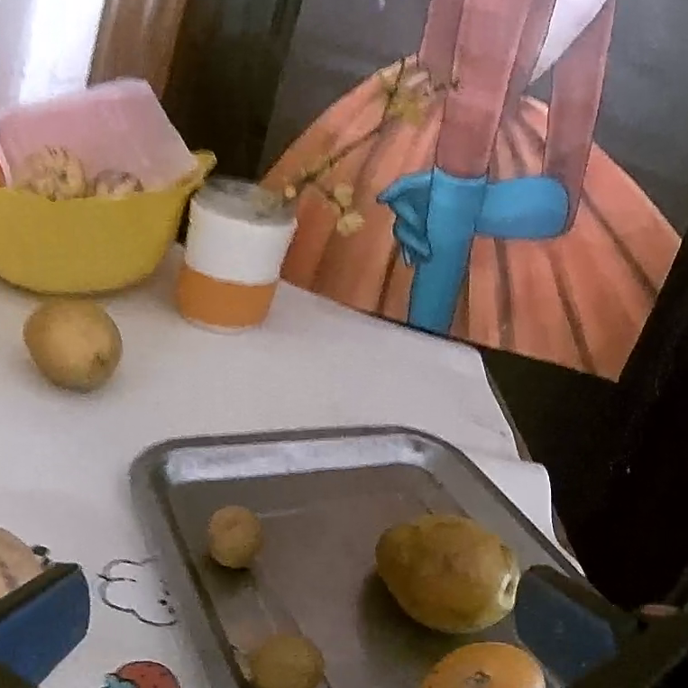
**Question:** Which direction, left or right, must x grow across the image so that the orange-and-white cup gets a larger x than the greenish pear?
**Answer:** left

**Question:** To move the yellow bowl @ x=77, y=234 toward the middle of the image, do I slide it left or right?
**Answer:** right

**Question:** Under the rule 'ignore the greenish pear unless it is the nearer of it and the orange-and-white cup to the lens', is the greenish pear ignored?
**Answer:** no

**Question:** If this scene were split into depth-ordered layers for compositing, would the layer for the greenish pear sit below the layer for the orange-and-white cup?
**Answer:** no

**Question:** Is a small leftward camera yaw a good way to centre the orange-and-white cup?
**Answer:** yes

